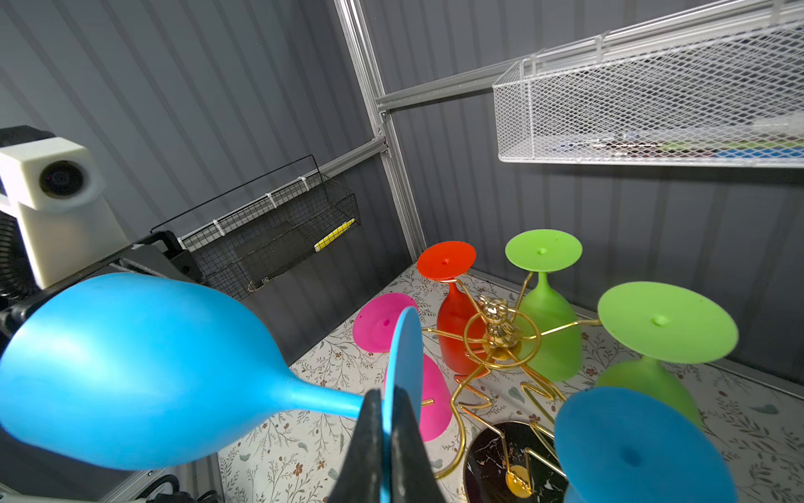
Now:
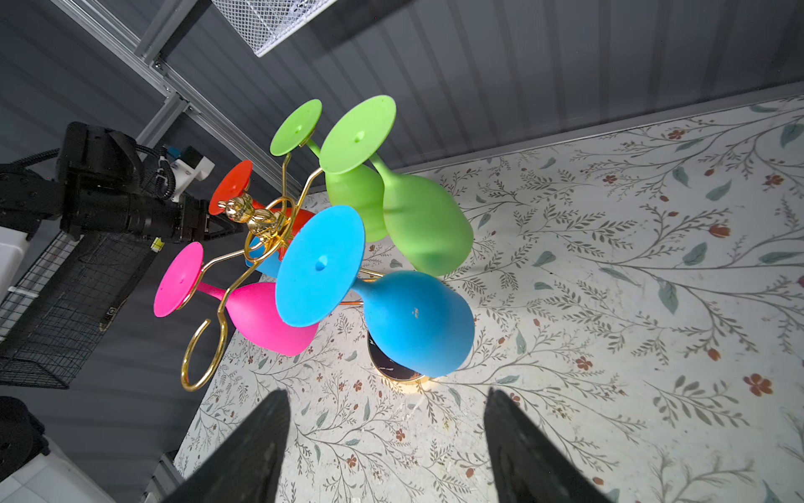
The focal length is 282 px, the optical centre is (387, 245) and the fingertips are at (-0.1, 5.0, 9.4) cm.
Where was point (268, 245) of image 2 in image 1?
[490, 350]
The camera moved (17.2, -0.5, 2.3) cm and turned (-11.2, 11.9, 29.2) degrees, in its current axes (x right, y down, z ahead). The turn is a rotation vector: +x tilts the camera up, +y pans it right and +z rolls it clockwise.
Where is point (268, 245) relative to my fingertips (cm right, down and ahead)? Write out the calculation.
Match in image 1: (490, 350)
Lens distortion: small
Without the rotation = (490, 350) rotated by (11.2, -11.9, -29.2) degrees = (448, 246)
Parallax in x = 448 − 268 = 180 px
Pixels from centre = 448 − 387 = 61 px
Depth = (focal length × move right − pixels from centre × move ahead) / parallax = (282 × 17.2 − 61 × 2.3) / 180 = (4850.4 − 140.3) / 180 = 4710.1 / 180 = 26.2 cm
Right of the camera = (x − centre x) × depth / focal length = (268 − 387) × 26.2 / 282 = -11.1 cm
Down from the camera = (y − centre y) × depth / focal length = (245 − 245) × 26.2 / 282 = 0.0 cm
Offset = (right, down, depth) − fingertips = (-11.1, 0.0, 26.2) − (-0.1, 5.0, 9.4) = (-11.0, -5.0, 16.8) cm
Between the fingers? no
